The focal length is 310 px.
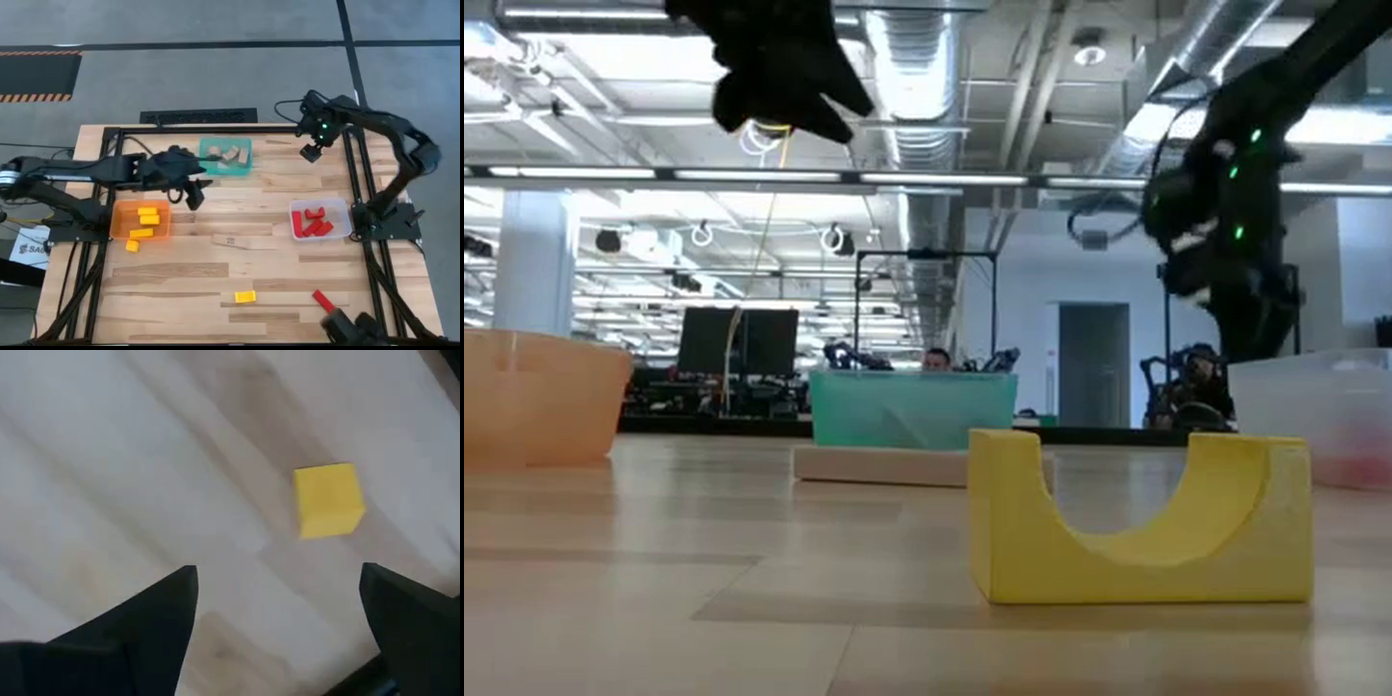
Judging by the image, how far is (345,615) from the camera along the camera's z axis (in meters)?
0.20

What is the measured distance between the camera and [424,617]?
6.9 cm

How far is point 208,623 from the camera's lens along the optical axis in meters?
0.20

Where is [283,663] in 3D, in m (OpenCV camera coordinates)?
(0.037, 0.097, 0.211)

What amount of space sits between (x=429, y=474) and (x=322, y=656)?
0.446 feet

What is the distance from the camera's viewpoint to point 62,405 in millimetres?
162

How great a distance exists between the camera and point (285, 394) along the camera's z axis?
0.520 feet

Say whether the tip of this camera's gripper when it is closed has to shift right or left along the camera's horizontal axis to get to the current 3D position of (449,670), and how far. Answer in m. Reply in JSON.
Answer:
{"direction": "right", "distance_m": 0.028}

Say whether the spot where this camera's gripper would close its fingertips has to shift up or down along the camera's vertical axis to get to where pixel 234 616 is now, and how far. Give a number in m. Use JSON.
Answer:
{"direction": "down", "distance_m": 0.041}

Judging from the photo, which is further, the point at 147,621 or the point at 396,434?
the point at 396,434

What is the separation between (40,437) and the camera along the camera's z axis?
0.17 metres

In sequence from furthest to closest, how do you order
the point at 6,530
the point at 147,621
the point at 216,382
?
the point at 6,530 → the point at 216,382 → the point at 147,621

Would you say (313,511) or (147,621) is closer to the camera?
(147,621)

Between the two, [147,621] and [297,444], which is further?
[297,444]

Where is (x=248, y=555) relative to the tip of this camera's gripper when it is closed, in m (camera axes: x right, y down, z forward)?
(-0.006, 0.000, 0.079)

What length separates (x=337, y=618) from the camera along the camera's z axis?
0.20m

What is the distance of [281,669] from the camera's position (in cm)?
21.3

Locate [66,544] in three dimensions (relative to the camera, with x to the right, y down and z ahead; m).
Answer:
(-0.095, 0.012, 0.185)

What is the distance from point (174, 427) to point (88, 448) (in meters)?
0.05

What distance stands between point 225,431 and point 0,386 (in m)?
0.11

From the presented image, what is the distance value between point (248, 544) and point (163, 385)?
96 mm

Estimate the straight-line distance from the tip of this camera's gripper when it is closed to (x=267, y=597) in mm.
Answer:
92

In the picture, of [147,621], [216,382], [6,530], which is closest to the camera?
[147,621]

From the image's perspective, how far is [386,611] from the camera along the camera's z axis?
0.08 m

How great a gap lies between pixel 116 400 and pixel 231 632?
153 millimetres

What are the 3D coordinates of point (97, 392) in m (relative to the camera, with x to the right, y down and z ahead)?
(-0.066, -0.065, 0.160)
